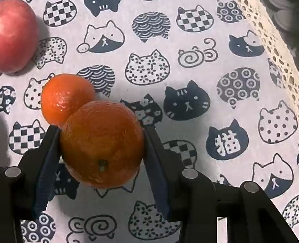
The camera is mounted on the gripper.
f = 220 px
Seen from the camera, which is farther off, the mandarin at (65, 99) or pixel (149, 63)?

Pixel (149, 63)

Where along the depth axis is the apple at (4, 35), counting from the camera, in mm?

136mm

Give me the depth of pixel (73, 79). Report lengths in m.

0.153m

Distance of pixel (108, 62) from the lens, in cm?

19.8cm

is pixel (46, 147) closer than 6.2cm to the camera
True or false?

False

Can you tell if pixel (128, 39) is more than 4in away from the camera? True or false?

True

